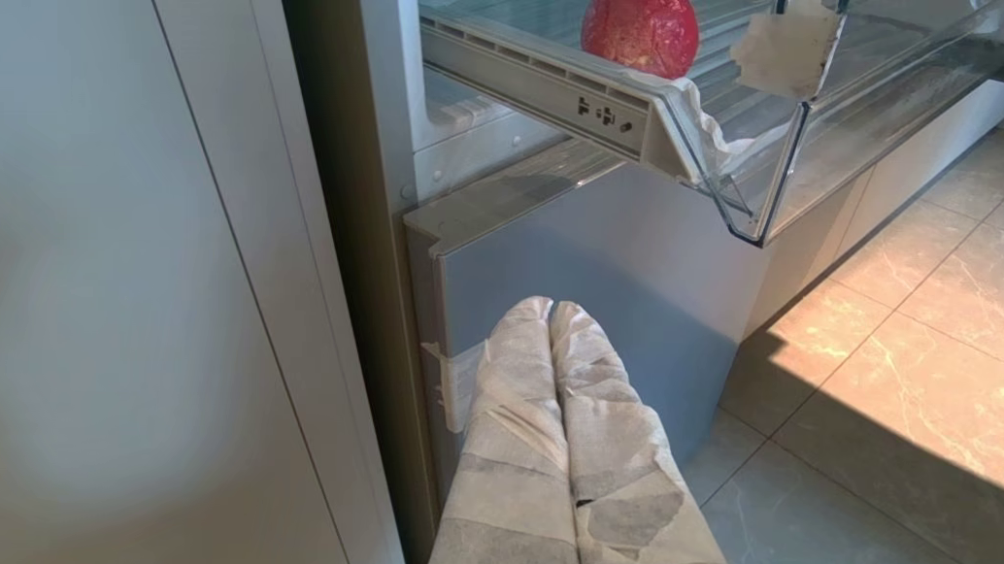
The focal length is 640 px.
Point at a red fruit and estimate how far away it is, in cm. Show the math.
Pixel: (641, 36)
Edges: (581, 39), (699, 39)
Span in the image = 699 − 581 = 118 px
True span ≈ 7.8 cm
Distance from the camera = focal length × true span / span in the image = 640 × 7.8 / 118 = 42.3 cm
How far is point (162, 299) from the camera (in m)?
0.37
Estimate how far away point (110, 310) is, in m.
0.35
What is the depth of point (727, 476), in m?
1.22
